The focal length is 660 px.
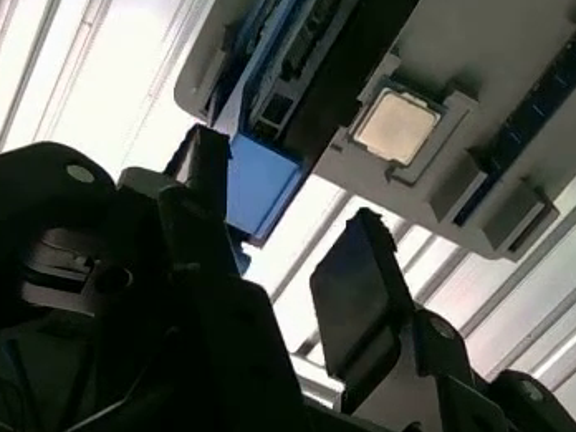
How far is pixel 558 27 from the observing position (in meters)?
0.319

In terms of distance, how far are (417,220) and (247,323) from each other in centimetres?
29.1

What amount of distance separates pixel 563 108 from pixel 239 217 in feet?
0.630

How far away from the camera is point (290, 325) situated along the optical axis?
0.415m

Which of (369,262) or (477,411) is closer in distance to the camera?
(477,411)

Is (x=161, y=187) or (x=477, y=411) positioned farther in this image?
(x=161, y=187)

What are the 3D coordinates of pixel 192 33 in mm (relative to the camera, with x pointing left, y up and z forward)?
(47, 89, 322)

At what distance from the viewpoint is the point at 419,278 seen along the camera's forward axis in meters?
0.400

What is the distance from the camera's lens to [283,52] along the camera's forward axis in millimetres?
175

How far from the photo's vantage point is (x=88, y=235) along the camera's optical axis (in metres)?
0.103

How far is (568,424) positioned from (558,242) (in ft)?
0.960

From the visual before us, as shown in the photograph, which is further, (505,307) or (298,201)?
(505,307)

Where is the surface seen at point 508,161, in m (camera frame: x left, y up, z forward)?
(-0.106, 0.026, 0.327)

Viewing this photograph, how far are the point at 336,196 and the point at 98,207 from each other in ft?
0.884

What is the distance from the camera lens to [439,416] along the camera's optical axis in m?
0.096

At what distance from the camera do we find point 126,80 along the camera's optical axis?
33.2 centimetres

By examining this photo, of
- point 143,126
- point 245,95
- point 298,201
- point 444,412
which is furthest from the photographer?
point 298,201

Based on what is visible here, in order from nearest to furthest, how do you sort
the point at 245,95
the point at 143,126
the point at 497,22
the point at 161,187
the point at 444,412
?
the point at 444,412 < the point at 161,187 < the point at 245,95 < the point at 497,22 < the point at 143,126

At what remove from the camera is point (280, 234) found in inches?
14.99

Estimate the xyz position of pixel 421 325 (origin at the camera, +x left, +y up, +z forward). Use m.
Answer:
(-0.025, -0.021, 0.124)

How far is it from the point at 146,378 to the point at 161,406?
0.057ft

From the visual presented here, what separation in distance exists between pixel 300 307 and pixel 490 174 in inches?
5.58

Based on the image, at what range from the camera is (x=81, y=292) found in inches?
4.13
